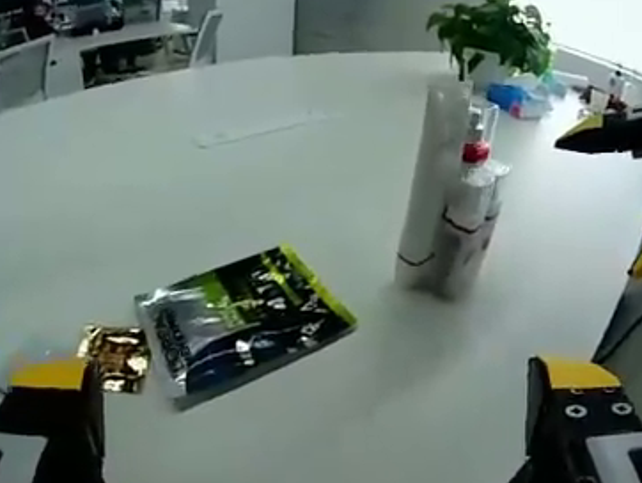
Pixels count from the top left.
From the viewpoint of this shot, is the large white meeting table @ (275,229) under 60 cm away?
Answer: Yes.
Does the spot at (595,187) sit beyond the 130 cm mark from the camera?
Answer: No.
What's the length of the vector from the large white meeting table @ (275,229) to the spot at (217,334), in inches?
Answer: 6.0 in.
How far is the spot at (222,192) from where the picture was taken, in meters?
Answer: 0.461 m.
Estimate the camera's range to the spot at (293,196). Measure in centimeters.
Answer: 46.4 cm.
